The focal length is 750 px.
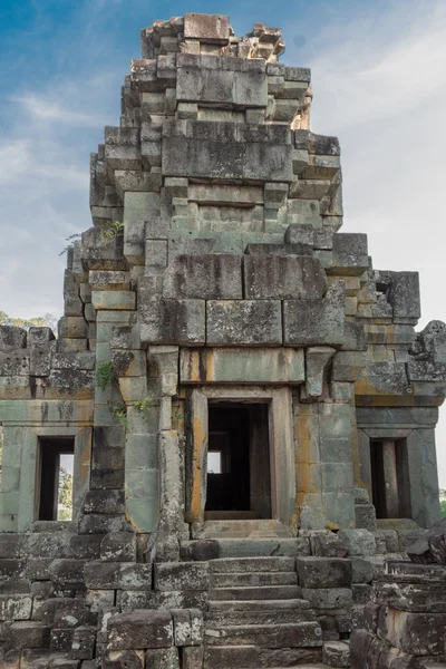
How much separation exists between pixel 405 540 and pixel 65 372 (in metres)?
5.76

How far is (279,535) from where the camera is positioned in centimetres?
910

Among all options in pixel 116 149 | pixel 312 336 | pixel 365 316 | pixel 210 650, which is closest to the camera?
pixel 210 650

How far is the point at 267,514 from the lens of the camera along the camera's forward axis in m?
10.6

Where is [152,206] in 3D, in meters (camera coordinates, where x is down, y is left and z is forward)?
(-1.87, 1.04, 10.94)

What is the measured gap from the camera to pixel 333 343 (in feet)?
30.5

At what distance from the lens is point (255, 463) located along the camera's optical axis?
37.1 feet

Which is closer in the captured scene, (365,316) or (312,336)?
(312,336)

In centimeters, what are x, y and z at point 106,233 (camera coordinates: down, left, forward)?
(-147, 169, 1083)

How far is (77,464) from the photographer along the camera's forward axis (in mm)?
11180

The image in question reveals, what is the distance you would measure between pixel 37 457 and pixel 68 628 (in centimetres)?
297

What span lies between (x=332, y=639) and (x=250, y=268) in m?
4.43

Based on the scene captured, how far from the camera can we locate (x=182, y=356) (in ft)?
30.5

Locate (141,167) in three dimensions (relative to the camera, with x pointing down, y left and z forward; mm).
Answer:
(-2449, 1204, 10953)

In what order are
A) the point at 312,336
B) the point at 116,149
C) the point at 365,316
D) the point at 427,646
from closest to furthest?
the point at 427,646
the point at 312,336
the point at 116,149
the point at 365,316

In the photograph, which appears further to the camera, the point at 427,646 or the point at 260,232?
the point at 260,232

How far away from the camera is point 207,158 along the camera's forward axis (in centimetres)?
1052

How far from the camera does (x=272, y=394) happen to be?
9516 mm

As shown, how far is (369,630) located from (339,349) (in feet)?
12.7

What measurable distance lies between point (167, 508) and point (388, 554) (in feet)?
10.3

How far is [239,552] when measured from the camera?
8.83 metres

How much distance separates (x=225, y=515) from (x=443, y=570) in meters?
5.62

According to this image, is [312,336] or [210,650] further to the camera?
[312,336]
